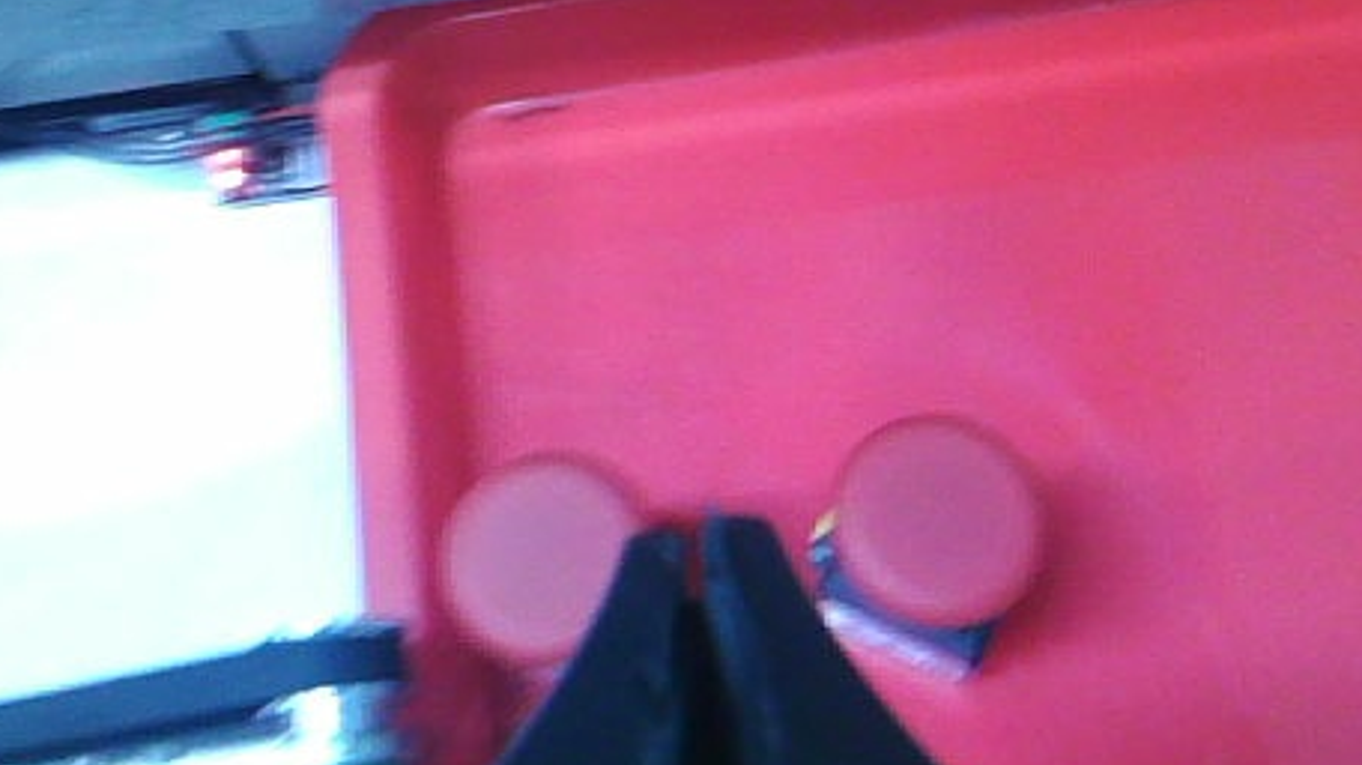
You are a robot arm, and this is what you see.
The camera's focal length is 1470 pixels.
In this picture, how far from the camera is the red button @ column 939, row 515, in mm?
Looks like 260 millimetres.
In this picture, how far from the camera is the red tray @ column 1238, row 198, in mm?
Looks like 364 millimetres.
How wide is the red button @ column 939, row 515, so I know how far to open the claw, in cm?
Close to 3.5 centimetres.
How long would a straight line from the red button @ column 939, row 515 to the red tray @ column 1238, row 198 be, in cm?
They're about 15.0 centimetres apart.
